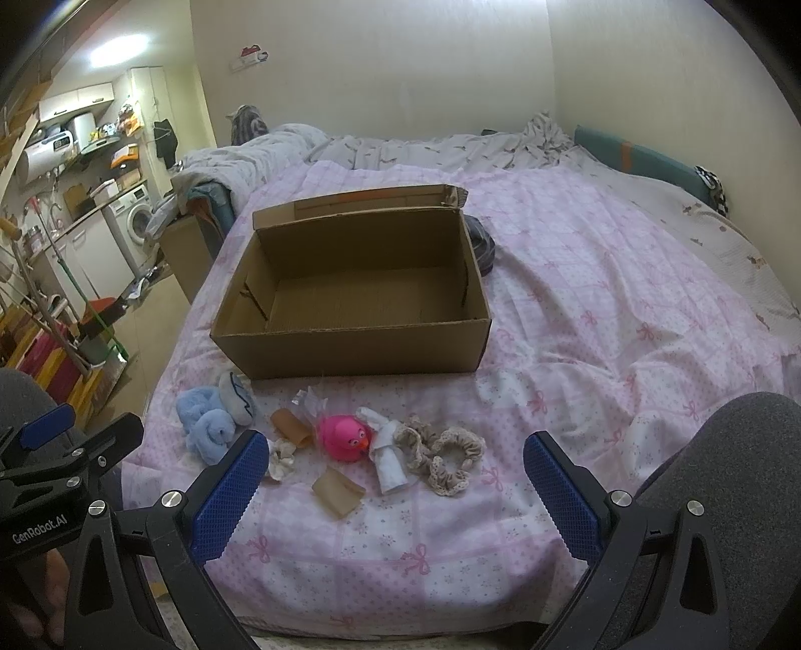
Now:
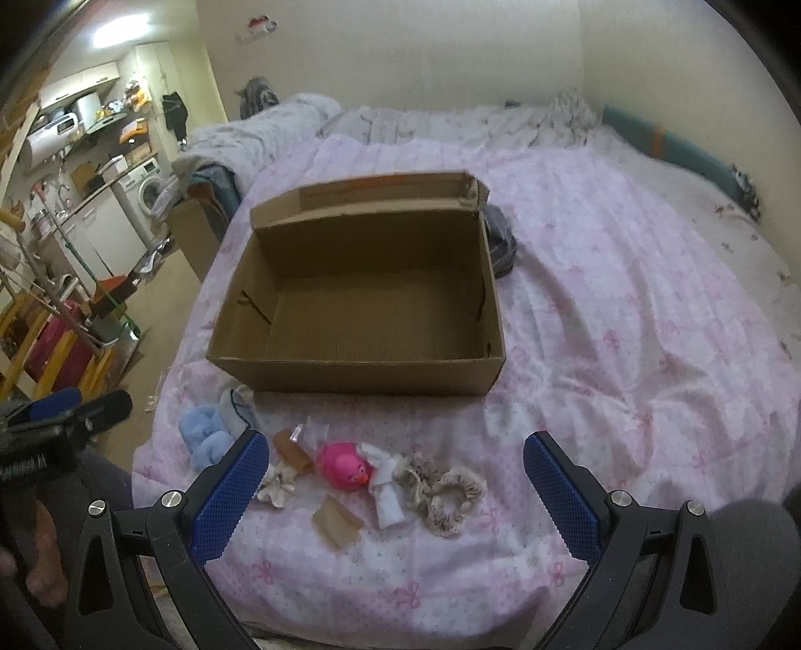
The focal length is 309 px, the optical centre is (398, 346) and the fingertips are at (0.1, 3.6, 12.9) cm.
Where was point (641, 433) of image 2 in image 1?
[628, 390]
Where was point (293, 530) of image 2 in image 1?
[291, 503]
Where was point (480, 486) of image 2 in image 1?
[479, 443]
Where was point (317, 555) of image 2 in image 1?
[317, 526]
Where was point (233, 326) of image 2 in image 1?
[235, 313]
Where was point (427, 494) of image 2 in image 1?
[427, 455]
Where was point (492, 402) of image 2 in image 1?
[482, 375]
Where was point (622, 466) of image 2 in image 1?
[615, 419]
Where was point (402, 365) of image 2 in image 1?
[397, 329]
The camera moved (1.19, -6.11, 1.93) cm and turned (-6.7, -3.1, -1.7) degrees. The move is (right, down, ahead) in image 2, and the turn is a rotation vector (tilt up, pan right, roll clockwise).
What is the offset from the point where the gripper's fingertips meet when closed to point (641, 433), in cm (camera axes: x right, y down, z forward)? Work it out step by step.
In image 1: (628, 390)
Lens distortion: too large to triangulate
Depth by eye ~ 22.3 cm
Right of the camera ~ 23.8 cm
Down from the camera ~ 8.5 cm
Offset = (right, down, depth) - fingertips = (23.8, 8.5, 22.3) - (0.1, 3.6, 12.9) = (23.7, 4.9, 9.4) cm
Between the fingers? no
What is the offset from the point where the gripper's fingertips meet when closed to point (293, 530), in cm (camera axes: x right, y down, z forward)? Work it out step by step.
In image 1: (291, 503)
Lens distortion: too large to triangulate
Depth by eye ~ 23.1 cm
Right of the camera ~ -9.4 cm
Down from the camera ~ 16.6 cm
Offset = (right, down, depth) - fingertips = (-9.4, 16.6, 23.1) - (0.1, 3.6, 12.9) = (-9.5, 13.0, 10.2) cm
Between the fingers? no
